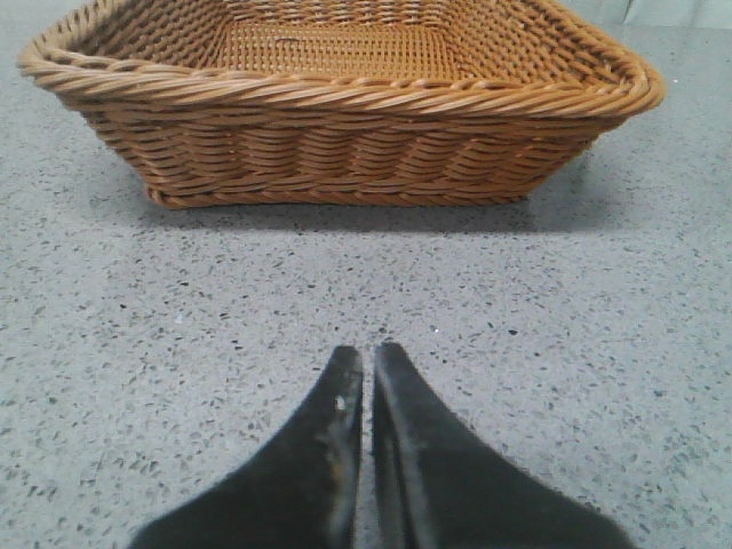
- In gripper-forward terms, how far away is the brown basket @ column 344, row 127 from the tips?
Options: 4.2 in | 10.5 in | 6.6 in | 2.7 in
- 4.2 in
